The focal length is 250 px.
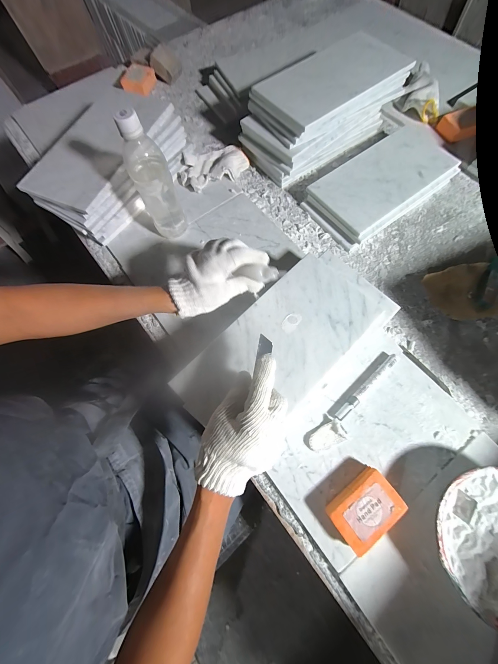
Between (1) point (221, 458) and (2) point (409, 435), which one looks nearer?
(1) point (221, 458)

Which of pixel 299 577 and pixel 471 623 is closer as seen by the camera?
pixel 471 623

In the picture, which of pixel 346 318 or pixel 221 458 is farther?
pixel 346 318

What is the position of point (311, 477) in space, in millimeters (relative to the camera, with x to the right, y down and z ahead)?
(93, 217, 368)

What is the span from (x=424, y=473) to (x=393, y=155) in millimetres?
621

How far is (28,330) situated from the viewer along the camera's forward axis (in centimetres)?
30.2

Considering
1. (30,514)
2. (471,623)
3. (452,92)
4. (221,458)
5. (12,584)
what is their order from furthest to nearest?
(452,92) → (471,623) → (221,458) → (30,514) → (12,584)

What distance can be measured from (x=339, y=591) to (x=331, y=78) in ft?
2.909

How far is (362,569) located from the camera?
333 mm

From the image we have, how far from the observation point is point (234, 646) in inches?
36.42

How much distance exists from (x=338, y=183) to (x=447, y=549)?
2.030 feet

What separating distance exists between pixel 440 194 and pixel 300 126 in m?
0.360

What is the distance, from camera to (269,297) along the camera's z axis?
0.388 m

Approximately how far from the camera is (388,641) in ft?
1.046

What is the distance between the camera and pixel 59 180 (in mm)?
457

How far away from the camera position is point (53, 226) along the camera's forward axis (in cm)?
126.7

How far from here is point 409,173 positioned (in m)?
0.522

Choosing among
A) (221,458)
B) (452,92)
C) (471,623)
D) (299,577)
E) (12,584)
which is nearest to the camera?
(12,584)

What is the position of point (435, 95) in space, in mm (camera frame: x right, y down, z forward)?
(459, -583, 610)

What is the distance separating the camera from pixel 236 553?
3.407ft

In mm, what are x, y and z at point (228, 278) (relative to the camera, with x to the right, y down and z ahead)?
(-30, -76, 349)

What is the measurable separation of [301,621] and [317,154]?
5.099 ft

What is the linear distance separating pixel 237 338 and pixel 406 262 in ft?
1.285
